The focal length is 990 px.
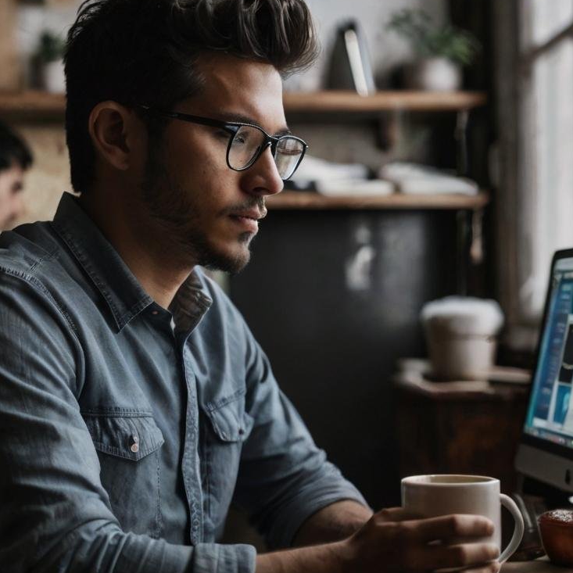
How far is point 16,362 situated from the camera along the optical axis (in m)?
1.11

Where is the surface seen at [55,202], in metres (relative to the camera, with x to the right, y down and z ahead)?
(-0.91, -0.33, 3.89)

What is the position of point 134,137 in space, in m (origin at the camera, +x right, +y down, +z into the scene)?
(-0.23, -0.22, 1.48)

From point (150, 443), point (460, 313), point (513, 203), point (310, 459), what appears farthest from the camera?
point (513, 203)

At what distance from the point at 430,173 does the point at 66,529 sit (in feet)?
9.48

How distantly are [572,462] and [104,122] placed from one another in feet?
2.81

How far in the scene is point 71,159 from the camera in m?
1.56

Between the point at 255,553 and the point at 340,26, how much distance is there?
3090 millimetres

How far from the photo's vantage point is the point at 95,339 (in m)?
1.29

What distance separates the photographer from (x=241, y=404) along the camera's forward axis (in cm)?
159

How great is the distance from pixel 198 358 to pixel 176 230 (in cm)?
23

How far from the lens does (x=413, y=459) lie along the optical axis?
122 inches

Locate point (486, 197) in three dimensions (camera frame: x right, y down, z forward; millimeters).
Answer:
(751, -334, 3698)

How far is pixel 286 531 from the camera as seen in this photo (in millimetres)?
1524

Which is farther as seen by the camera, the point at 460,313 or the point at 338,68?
the point at 338,68

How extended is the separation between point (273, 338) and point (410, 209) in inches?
28.8

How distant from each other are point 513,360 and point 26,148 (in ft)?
6.38

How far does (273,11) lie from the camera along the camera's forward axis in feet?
4.84

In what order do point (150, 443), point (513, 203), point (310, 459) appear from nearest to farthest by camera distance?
point (150, 443) → point (310, 459) → point (513, 203)

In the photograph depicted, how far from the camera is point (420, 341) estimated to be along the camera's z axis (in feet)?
12.6

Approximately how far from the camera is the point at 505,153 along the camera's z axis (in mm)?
3718

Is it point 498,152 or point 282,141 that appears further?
point 498,152

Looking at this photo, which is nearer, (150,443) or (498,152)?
(150,443)
